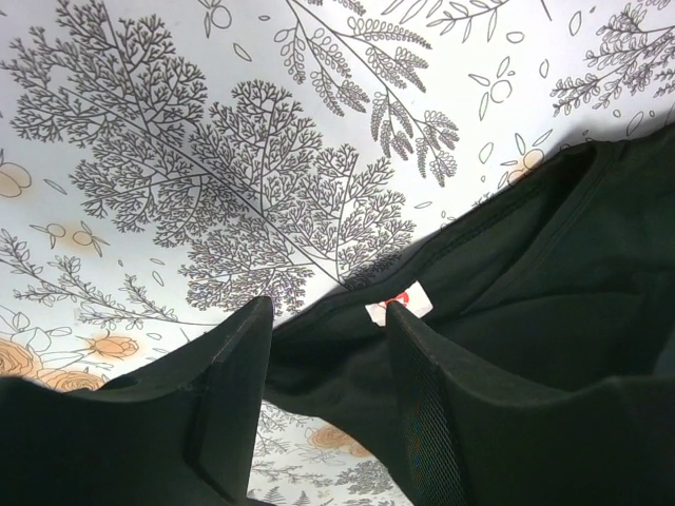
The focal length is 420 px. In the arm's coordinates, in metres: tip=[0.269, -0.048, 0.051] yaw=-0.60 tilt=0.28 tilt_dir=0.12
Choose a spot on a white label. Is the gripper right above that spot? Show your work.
White label: at (411, 295)
Going straight down, the gripper lands at: (308, 243)
Error right in the picture ~ 0.048 m
Error up in the picture ~ -0.033 m
Picture right, in the arm's axes = (cos(yaw), sin(yaw)) = (cos(-0.60), sin(-0.60)) = (0.825, -0.565)
Picture up, in the arm's axes = (-sin(yaw), cos(yaw)) = (0.565, 0.825)
Move = error right * picture right + error up * picture up = 0.048 * (0.825, -0.565) + (-0.033) * (0.565, 0.825) = (0.021, -0.054) m
New position = tip + move = (0.269, -0.048) + (0.021, -0.054) = (0.290, -0.102) m
Length of the move = sqrt(0.021**2 + (-0.054)**2) = 0.058 m
Lined up (within 0.02 m)? 0.058 >= 0.02, so no
